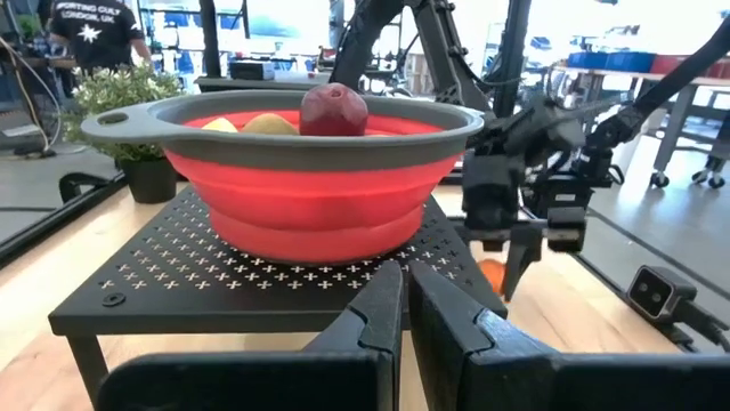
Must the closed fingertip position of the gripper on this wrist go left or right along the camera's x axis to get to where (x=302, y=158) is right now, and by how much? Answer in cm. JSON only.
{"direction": "left", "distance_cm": 3.6}

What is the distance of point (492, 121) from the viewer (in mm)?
434

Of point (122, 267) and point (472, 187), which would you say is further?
point (472, 187)

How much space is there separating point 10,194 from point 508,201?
3.66 m

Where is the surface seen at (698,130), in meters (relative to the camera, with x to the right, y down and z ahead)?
(3.154, -0.749, 3.484)

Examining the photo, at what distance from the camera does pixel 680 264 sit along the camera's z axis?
2196 mm

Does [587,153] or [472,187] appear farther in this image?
[587,153]

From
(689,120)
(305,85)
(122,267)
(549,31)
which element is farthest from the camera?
(549,31)

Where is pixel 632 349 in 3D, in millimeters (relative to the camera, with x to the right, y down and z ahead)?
(253, 135, 350)

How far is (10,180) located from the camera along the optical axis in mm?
2960

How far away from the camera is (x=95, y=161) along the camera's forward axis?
351.0cm

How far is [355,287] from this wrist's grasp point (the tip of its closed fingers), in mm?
92

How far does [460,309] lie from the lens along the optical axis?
0.07 m

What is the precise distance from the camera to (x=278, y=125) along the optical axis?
0.26 metres

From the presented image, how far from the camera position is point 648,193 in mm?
3364

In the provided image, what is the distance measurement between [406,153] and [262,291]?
0.333 feet

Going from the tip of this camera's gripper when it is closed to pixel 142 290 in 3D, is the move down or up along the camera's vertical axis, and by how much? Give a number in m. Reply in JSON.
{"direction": "down", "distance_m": 0.022}

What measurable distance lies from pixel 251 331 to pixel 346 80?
1.770 feet

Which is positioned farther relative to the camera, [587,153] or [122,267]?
[587,153]

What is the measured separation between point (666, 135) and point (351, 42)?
4.00 m

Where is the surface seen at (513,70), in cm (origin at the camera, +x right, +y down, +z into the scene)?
(27.4, -26.1, 68.9)

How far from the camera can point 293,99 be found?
31.0cm

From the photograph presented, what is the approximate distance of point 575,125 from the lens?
0.38 meters

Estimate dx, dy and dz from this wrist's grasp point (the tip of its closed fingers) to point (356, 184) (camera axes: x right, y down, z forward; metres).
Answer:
(-0.015, -0.030, 0.051)

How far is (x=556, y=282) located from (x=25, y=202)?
3448mm

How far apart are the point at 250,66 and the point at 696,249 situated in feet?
9.44

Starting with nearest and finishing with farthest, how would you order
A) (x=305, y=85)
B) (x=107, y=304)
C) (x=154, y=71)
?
(x=107, y=304), (x=154, y=71), (x=305, y=85)
